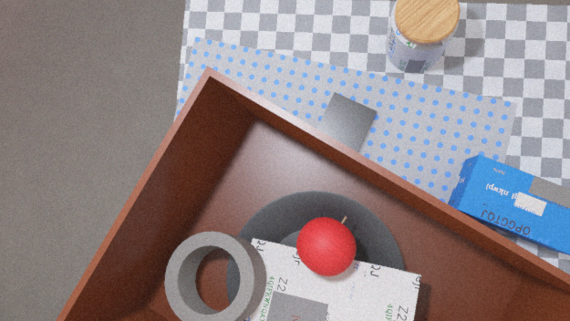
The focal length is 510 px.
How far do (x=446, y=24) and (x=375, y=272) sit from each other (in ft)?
0.924

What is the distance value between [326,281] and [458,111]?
0.267 metres

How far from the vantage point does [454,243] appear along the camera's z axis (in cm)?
62.1

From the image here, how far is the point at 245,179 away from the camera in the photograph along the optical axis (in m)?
0.662

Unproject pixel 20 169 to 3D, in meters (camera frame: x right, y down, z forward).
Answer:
(-0.876, 0.029, 1.694)

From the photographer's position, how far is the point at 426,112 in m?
0.641

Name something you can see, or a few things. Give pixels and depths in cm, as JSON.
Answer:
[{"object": "box", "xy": [522, 204], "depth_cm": 54.8}, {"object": "tile", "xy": [347, 120], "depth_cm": 64.3}, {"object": "jar", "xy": [421, 25], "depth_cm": 52.5}]

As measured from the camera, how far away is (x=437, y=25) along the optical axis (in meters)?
0.522

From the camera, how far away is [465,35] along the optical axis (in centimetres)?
64.2

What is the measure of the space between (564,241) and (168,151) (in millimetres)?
424

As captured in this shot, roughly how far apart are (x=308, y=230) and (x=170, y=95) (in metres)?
1.197

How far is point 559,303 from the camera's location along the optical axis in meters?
0.492

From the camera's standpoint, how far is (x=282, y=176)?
656 millimetres

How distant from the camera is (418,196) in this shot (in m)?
0.421

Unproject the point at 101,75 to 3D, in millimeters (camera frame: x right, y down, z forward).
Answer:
(-604, -281, 1681)
